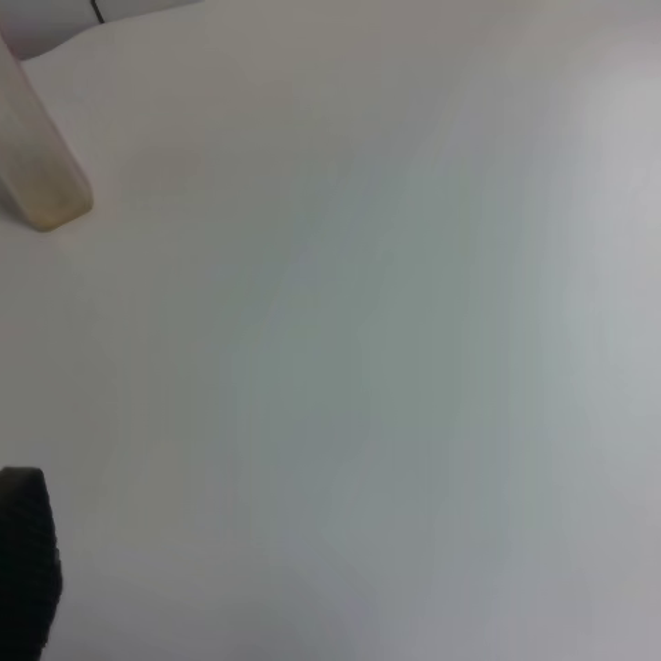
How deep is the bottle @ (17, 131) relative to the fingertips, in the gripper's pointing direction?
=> about 0.400 meters
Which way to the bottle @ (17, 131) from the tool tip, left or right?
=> left
